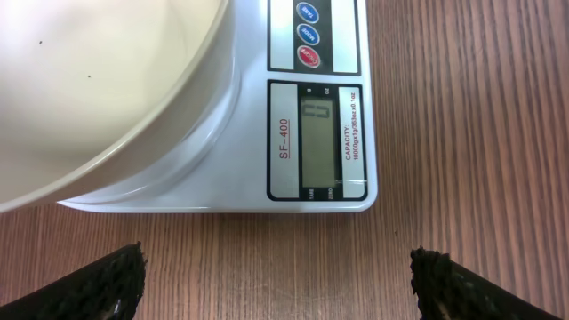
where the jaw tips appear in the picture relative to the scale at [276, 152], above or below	Below.
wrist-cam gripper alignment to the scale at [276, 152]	Left 0.4 cm, up 0.7 cm.
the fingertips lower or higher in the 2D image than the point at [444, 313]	Higher.
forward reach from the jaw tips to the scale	7.2 cm.
